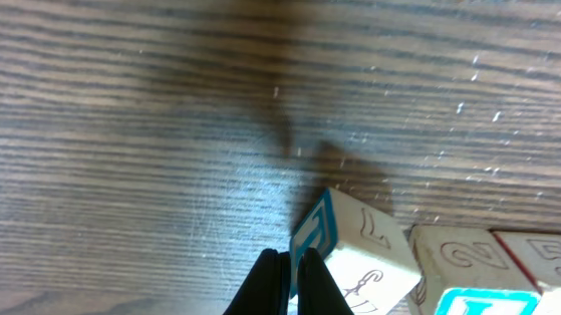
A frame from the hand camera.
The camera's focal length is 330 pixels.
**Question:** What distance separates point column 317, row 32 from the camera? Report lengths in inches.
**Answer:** It's roughly 3.7 in from the lens.

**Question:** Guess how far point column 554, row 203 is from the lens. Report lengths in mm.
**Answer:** 120 mm, roughly.

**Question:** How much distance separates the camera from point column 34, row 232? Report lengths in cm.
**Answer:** It's 13.3 cm away.

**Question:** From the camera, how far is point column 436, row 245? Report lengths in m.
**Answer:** I'd estimate 0.117 m.

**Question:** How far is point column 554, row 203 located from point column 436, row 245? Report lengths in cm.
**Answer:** The distance is about 4.8 cm.

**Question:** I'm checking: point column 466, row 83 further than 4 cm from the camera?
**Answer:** yep

